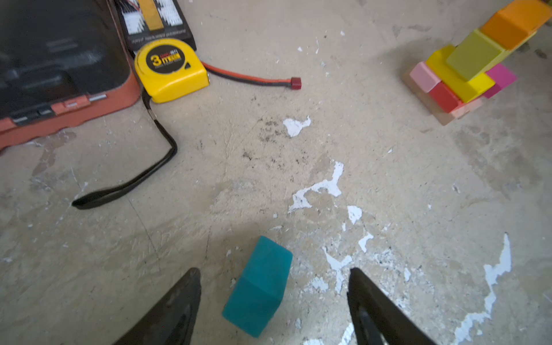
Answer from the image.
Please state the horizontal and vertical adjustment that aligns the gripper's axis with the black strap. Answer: 12.1 cm left, 0.6 cm up
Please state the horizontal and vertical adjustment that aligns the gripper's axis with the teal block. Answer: 0.9 cm left, 2.7 cm down
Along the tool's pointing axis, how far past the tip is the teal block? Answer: 1.6 cm
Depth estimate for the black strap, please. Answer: 16.0 cm
